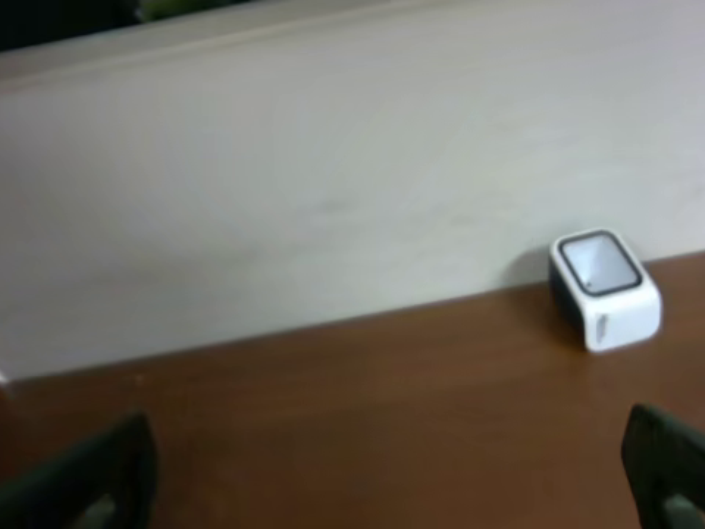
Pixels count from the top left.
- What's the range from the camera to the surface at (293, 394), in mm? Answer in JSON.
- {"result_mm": 578}
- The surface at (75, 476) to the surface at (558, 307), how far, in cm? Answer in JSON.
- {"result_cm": 59.4}
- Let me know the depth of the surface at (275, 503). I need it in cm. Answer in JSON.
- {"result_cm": 46.7}
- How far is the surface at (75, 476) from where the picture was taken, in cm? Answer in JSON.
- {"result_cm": 7.6}
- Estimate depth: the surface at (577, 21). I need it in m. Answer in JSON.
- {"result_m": 0.464}
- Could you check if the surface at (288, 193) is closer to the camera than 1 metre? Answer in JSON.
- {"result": true}
